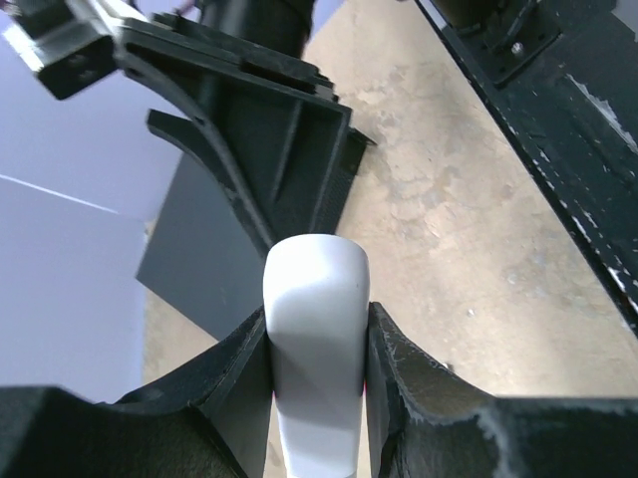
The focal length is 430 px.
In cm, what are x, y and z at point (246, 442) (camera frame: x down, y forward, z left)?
(4.6, 9.6, 1.6)

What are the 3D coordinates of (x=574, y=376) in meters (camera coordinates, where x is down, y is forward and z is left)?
(0.095, 0.281, -0.176)

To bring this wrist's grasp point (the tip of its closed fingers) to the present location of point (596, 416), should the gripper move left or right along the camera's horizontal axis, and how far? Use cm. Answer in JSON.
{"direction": "right", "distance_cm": 2.0}

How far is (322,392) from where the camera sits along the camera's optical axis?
0.125 m

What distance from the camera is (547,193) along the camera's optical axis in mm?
332

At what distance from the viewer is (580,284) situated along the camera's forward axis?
0.969 feet

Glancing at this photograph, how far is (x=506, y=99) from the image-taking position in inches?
15.09

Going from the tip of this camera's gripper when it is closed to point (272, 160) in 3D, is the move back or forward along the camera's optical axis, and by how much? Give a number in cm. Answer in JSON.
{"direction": "forward", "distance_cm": 5.1}

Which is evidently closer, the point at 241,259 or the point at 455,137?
the point at 455,137

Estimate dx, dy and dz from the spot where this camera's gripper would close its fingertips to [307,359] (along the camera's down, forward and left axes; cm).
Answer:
(0.7, -3.0, 0.5)

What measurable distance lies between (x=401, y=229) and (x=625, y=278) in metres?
0.204

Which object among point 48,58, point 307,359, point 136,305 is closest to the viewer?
point 307,359

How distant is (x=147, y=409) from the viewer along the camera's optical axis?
2.54 inches

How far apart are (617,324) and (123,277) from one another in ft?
2.817

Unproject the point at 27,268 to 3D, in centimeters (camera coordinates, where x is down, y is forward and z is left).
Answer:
(5.2, 77.3, 50.8)

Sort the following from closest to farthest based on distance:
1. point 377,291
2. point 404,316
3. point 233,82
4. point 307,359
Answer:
1. point 307,359
2. point 233,82
3. point 404,316
4. point 377,291

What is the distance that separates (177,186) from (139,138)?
135 mm

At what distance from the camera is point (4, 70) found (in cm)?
67.7

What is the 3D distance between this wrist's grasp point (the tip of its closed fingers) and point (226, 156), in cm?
8.7

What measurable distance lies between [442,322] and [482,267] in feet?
0.195

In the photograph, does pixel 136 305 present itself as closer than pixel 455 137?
No

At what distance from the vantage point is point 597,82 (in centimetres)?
32.2

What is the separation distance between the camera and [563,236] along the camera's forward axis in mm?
314

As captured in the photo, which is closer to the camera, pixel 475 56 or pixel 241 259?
pixel 475 56

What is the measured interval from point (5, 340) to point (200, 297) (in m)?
0.346

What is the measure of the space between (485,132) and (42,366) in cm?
73.5

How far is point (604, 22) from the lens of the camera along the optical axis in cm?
33.1
